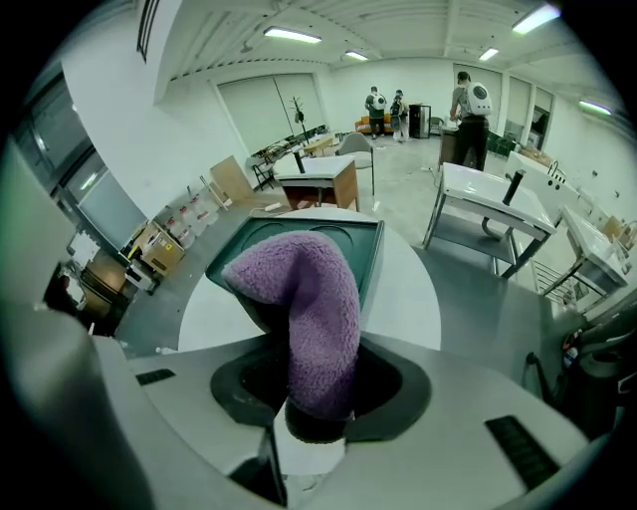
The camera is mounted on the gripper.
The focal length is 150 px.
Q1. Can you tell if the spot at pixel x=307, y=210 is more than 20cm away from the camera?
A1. Yes

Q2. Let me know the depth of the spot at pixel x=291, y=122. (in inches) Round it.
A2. Roughly 129in from the viewpoint.

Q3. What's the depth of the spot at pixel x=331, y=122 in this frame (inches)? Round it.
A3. I'd estimate 160in.

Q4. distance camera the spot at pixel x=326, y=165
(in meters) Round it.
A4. Close to 1.07m.

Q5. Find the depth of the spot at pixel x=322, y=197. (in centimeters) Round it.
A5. The depth is 139cm.

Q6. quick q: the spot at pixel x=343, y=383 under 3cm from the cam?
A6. No

